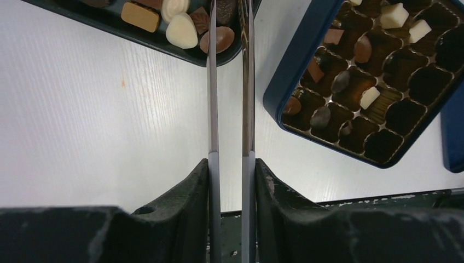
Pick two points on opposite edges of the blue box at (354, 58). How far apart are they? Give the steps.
True size ≈ 19.5 cm
Endpoints: (294, 34), (449, 96)
Size in pixels = √((449 − 294)² + (96 − 34)²) = 167 px
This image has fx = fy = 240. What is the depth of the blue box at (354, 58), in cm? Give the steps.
Distance from the camera = focal length × true size ÷ size in pixels = 240 × 19.5 ÷ 167 = 28.0 cm
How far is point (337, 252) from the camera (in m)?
0.03
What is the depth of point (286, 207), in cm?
7.1
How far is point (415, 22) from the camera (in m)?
0.25
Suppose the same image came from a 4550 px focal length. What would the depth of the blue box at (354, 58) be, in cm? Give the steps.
Distance from the camera = focal length × true size ÷ size in pixels = 4550 × 19.5 ÷ 167 = 531.3 cm
